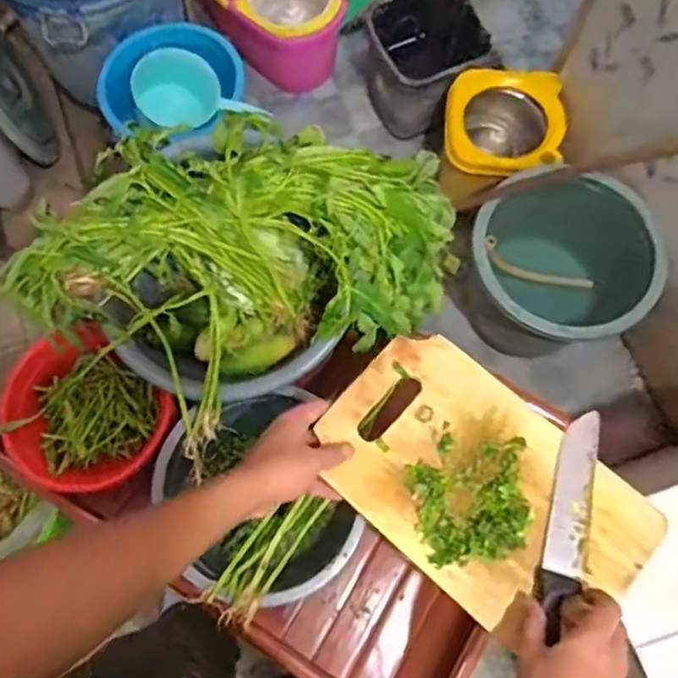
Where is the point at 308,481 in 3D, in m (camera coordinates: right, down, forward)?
(-0.027, 0.123, 0.558)

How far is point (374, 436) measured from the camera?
24.52 inches

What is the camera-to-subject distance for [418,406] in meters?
0.625

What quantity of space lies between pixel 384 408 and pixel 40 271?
0.392m

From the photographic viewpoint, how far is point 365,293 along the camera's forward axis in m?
0.691

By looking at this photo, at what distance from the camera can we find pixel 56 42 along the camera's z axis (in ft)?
4.514

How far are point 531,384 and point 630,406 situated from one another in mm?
208

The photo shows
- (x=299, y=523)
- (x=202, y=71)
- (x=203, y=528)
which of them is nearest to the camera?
(x=203, y=528)

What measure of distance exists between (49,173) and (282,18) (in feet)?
2.232

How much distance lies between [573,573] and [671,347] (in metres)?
0.884

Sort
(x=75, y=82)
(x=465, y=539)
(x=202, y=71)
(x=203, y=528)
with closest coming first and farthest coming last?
(x=203, y=528)
(x=465, y=539)
(x=202, y=71)
(x=75, y=82)

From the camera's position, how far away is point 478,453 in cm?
61.1

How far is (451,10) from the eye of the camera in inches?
58.86

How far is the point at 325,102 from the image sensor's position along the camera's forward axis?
1.551 m

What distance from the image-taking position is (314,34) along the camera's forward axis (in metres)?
1.563

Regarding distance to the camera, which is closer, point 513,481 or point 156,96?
point 513,481

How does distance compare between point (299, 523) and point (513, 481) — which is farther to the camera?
point (299, 523)

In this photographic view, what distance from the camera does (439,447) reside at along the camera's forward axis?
0.611 meters

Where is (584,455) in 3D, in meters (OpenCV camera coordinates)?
(0.223, 0.106, 0.604)

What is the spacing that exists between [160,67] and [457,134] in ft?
2.114

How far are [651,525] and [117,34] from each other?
1378mm

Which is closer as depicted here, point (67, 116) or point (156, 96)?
point (156, 96)

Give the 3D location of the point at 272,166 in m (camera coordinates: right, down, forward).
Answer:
(-0.073, -0.190, 0.704)
